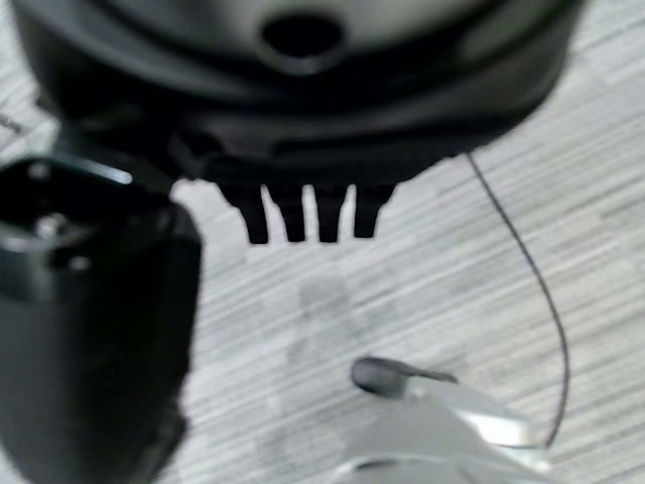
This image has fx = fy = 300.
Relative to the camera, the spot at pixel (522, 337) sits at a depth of 573 millimeters.
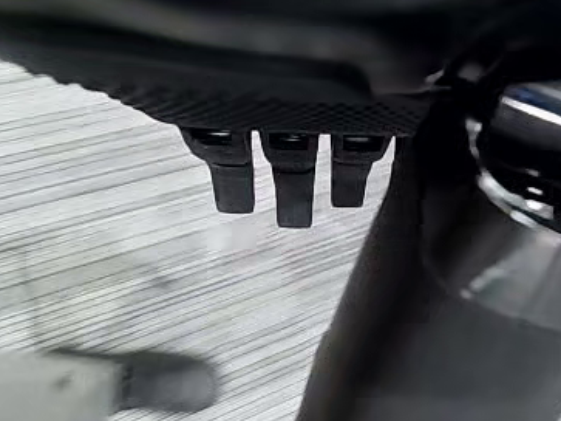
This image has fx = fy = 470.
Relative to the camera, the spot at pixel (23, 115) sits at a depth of 559 millimeters.
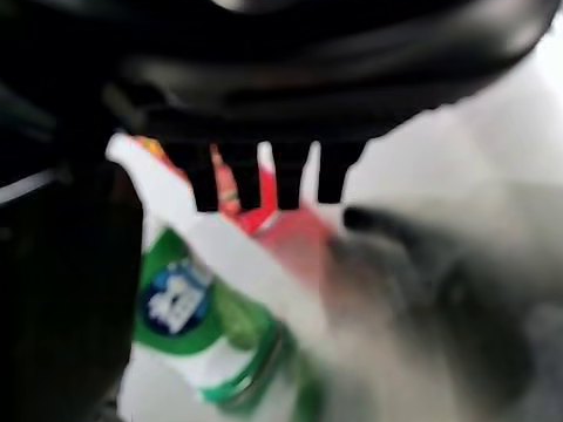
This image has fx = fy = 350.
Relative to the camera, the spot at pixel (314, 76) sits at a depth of 62 millimeters.
